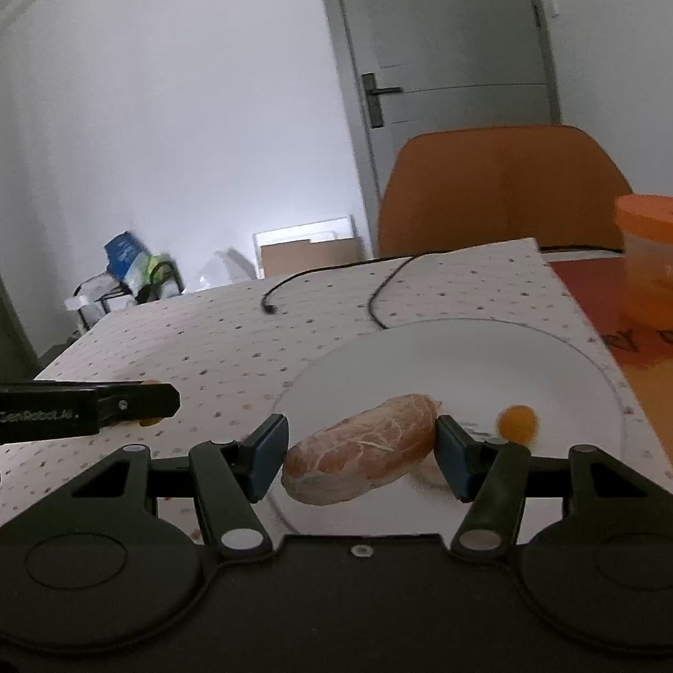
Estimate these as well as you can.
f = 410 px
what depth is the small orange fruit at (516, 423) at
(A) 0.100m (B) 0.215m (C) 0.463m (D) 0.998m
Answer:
B
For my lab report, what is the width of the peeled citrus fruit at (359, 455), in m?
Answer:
0.024m
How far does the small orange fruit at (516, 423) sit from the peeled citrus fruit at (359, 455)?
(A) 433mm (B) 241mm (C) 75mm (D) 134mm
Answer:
D
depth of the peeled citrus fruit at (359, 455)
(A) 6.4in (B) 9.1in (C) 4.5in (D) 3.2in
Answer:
C
